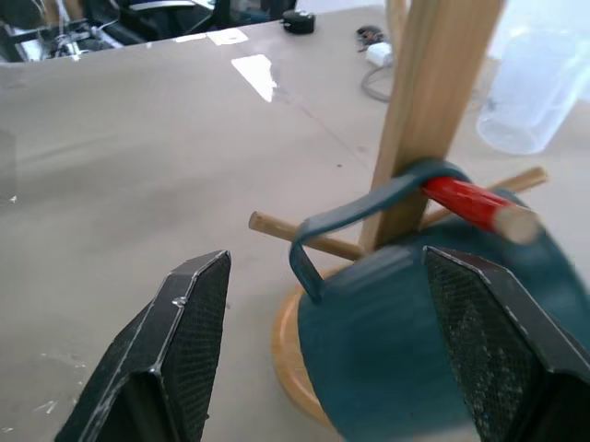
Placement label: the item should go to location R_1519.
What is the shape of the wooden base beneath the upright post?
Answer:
Round, like a disc.
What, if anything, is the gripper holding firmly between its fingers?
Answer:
Nothing is visibly gripped.
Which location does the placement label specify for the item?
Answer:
The placement label specifies location R_1519.
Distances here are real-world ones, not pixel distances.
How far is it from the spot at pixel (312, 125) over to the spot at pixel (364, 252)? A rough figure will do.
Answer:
29 cm
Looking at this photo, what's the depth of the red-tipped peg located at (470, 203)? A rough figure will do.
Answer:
Somewhere near 12 cm.
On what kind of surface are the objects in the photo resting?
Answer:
The objects are resting on a plain, light-coloured tabletop with some scuffs and marks.
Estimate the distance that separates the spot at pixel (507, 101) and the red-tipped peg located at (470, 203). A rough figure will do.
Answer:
About 37 cm, straight-line.
